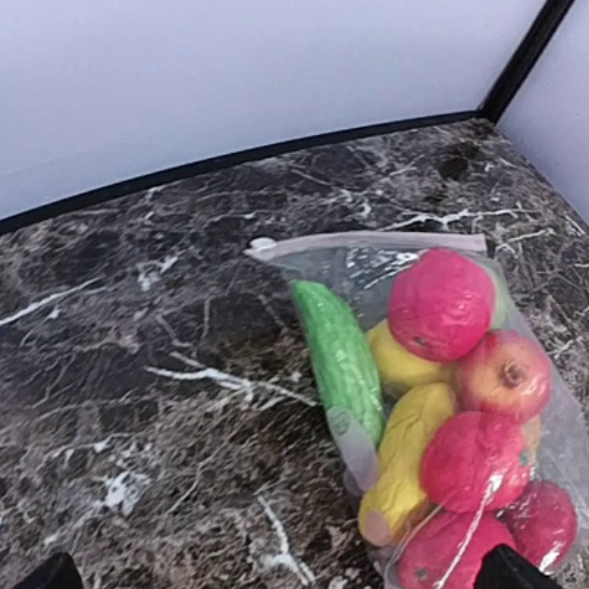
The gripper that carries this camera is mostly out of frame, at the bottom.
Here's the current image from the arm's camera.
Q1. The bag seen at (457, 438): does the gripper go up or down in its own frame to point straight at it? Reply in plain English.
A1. To aim directly at the bag seen at (457, 438), the end effector must shift, in its own frame, down.

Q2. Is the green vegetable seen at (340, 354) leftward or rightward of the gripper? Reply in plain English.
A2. Hmm, right.

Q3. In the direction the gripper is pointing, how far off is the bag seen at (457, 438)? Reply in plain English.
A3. 6.6 inches from the fingertips.

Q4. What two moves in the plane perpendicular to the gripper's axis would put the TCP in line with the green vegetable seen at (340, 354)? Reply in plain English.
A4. It's 1.7 inches to the right and 2.9 inches down.

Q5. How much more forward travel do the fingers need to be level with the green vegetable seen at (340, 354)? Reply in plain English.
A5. 9.2 inches from the fingertips.

